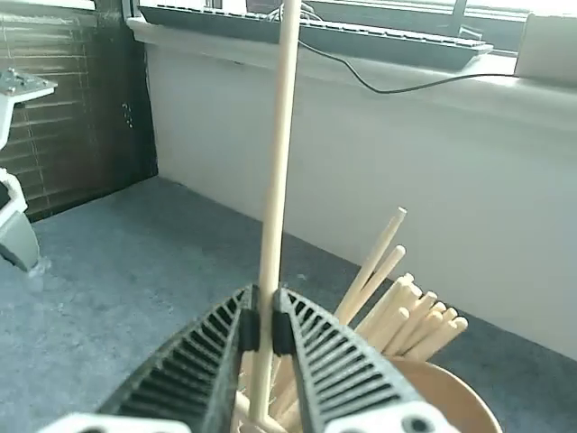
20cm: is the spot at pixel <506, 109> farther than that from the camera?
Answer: Yep.
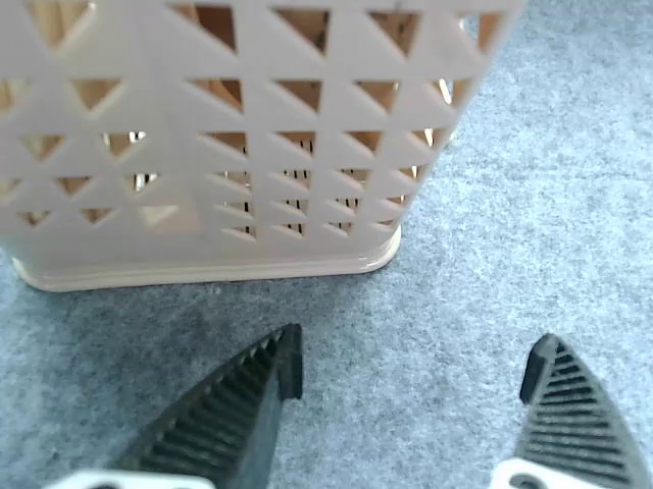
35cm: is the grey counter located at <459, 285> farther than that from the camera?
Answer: Nope.
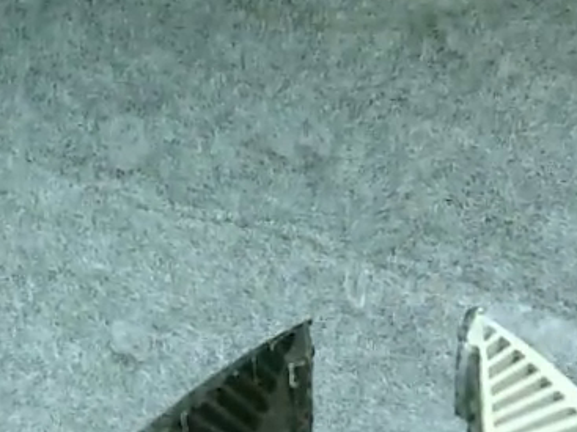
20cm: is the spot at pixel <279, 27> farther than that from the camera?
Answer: Yep.
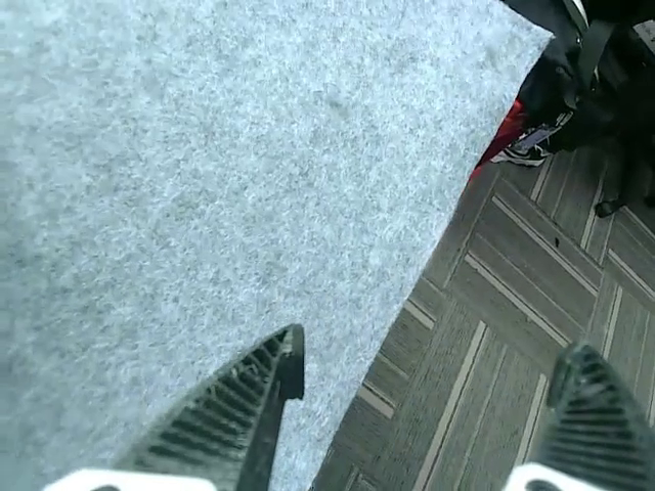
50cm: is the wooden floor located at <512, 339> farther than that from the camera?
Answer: Yep.
